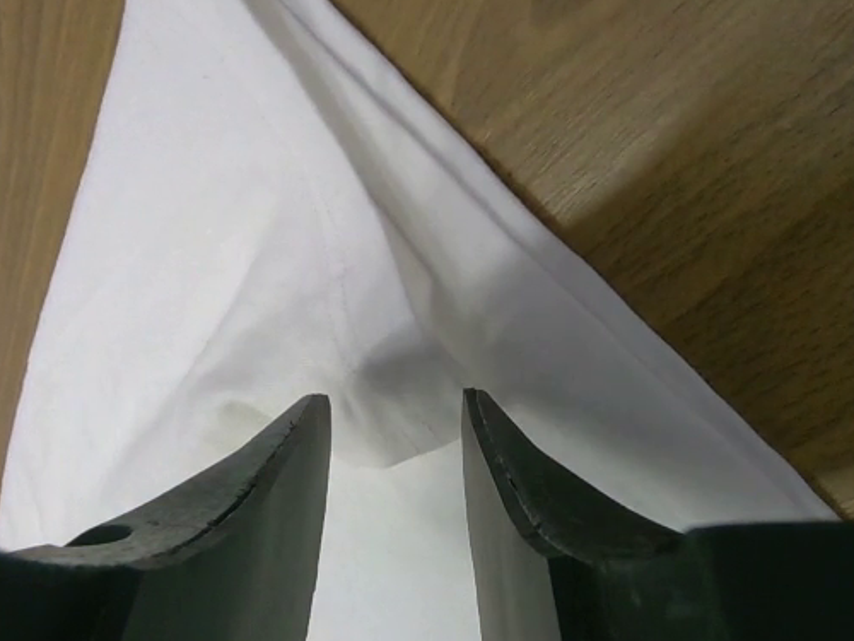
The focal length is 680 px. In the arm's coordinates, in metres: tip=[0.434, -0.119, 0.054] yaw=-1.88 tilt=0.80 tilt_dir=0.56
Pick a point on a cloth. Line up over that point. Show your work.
Cloth: at (383, 368)
Where the gripper would land: (445, 375)
Error right in the image ~ -0.020 m
Error up in the image ~ -0.003 m
Image right, in the arm's axes = (cos(yaw), sin(yaw)) = (cos(-1.88), sin(-1.88)) = (-0.304, -0.953)
Image up, in the arm's axes = (-sin(yaw), cos(yaw)) = (0.953, -0.304)
Move = error right * image right + error up * image up = -0.020 * (-0.304, -0.953) + (-0.003) * (0.953, -0.304) = (0.003, 0.020) m
Goal = tip + move = (0.434, -0.119) + (0.003, 0.020) = (0.437, -0.099) m
Length of the move = sqrt(0.003**2 + 0.020**2) = 0.02022 m
Lined up before moving (within 0.02 m)? 0.02022 >= 0.02, so no
